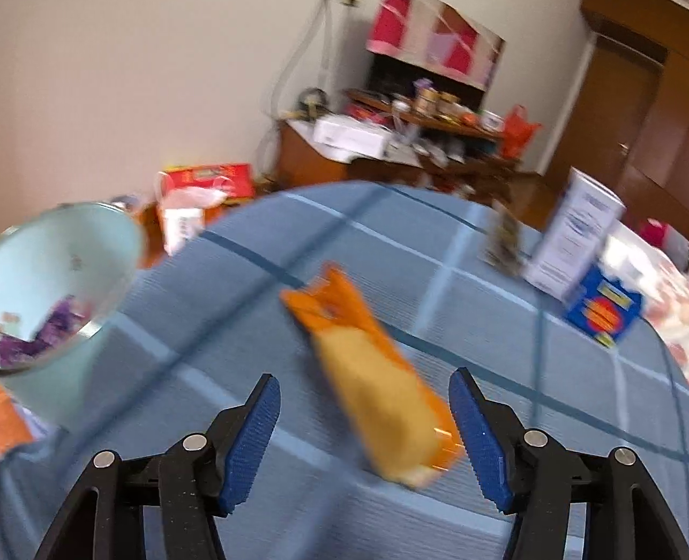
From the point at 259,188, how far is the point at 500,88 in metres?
1.952

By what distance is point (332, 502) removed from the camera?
0.132 meters

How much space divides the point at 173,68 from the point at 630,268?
4.560 feet

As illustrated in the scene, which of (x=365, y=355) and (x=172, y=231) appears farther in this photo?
(x=172, y=231)

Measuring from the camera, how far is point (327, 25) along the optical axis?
112.8 cm

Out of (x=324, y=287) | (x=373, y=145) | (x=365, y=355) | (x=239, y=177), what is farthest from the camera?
(x=239, y=177)

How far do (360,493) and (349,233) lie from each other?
22.1cm

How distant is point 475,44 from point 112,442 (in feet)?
6.585

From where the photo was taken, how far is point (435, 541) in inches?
4.73

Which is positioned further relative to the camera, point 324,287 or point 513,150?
point 513,150

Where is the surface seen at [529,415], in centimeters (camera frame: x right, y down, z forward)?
(12.7, 9.2, 18.9)

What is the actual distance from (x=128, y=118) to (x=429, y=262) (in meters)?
1.258

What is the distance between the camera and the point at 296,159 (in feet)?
4.313

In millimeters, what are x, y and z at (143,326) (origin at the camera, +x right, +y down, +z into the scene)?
(-124, 27, 175)

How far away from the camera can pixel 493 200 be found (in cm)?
199.4

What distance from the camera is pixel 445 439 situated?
0.141 meters

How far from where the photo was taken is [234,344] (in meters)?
0.186

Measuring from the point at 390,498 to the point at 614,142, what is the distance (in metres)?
3.954

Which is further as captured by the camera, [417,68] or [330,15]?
[417,68]

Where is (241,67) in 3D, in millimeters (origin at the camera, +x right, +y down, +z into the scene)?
(-419, -849, 1080)

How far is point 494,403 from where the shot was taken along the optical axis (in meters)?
0.085

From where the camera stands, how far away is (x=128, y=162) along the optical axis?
41.41 inches

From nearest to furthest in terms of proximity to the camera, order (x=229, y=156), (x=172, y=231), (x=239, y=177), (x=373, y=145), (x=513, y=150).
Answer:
1. (x=172, y=231)
2. (x=373, y=145)
3. (x=239, y=177)
4. (x=229, y=156)
5. (x=513, y=150)
